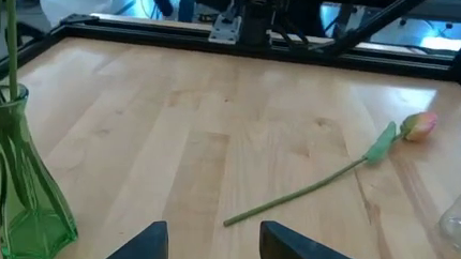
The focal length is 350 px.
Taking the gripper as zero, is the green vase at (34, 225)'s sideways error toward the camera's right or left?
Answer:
left
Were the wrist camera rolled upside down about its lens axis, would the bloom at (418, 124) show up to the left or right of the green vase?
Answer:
left
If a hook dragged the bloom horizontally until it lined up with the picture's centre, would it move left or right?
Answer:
left
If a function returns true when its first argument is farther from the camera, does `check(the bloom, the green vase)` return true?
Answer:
yes
